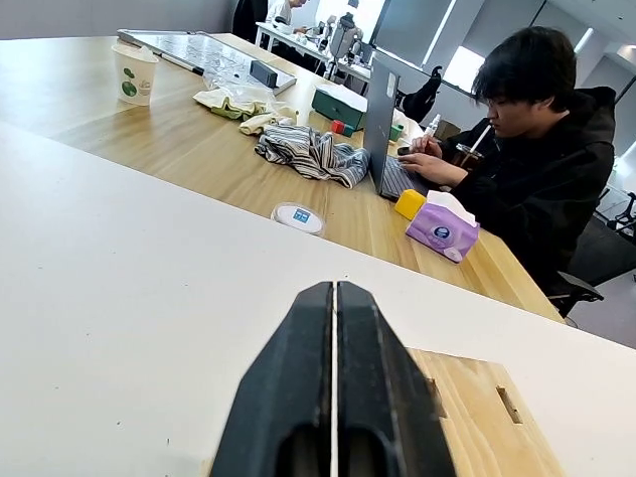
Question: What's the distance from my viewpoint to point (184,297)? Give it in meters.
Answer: 0.287 meters

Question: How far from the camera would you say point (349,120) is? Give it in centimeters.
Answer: 105.4 centimeters

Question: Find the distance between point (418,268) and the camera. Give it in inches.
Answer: 20.2 inches

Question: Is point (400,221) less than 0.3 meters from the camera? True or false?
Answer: false

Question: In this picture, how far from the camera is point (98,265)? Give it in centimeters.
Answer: 28.4 centimeters

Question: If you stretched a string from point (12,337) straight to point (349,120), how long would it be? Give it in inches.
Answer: 39.9 inches

